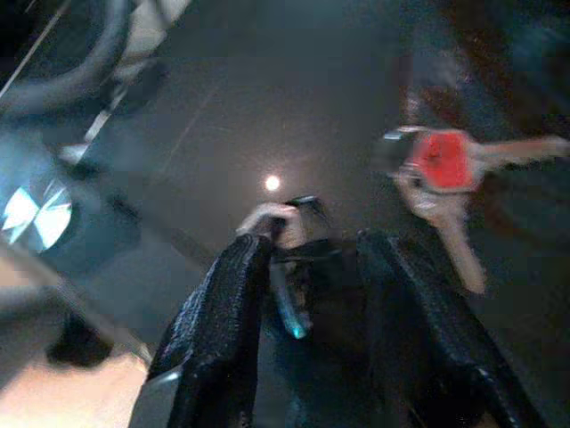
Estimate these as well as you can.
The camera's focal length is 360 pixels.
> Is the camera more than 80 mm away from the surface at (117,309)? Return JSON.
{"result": true}
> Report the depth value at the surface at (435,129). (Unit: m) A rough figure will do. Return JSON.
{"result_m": 0.13}
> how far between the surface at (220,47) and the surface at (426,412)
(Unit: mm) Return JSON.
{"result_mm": 157}
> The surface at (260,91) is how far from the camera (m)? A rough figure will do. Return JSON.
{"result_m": 0.15}
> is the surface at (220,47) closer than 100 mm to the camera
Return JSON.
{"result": false}
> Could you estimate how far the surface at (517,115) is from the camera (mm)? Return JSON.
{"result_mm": 131}
